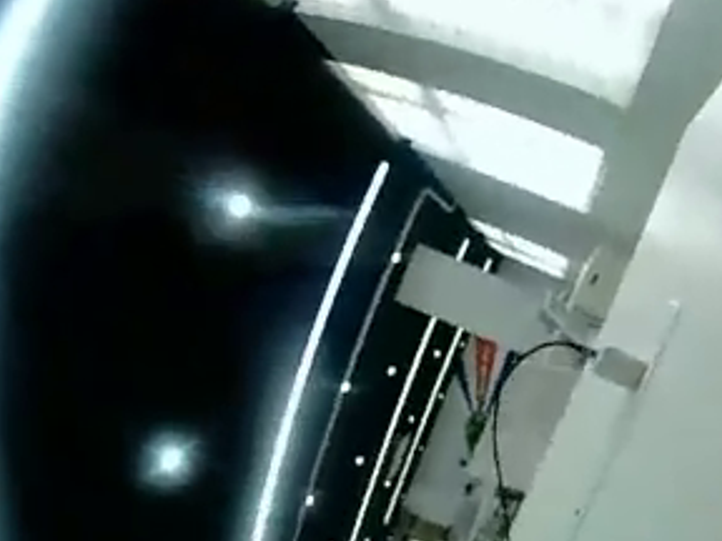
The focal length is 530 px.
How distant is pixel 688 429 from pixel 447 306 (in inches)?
207.85

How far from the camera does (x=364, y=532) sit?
522.7 centimetres

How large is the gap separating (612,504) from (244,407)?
378.9cm

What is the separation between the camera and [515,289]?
17.373 feet

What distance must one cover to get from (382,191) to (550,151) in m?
1.966

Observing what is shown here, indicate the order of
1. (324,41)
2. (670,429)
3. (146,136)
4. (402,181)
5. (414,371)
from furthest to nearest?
(414,371), (402,181), (324,41), (146,136), (670,429)

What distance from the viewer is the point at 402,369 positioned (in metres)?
5.676

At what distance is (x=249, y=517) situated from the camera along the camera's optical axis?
422.7 centimetres

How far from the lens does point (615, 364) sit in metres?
0.458

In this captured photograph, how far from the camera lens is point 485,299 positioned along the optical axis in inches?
211.69

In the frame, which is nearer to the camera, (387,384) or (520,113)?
(520,113)

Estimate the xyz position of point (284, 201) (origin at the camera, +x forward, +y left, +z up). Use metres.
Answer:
(3.651, 0.543, 0.482)

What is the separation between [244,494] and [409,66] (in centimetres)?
345.1

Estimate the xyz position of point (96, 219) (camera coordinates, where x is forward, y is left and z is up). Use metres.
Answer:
(2.400, 1.330, 0.309)

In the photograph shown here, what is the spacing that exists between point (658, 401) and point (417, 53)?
8.012ft

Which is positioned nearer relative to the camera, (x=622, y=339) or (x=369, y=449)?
(x=622, y=339)

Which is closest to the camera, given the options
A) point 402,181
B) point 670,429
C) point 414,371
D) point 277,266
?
point 670,429

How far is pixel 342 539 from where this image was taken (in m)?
5.301

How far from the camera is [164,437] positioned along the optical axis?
10.577 ft

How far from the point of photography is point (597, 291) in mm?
2828

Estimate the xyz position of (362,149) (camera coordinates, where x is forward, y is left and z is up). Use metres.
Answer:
(4.227, 0.028, 0.976)

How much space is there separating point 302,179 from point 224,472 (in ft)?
7.343

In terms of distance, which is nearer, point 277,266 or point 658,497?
point 658,497
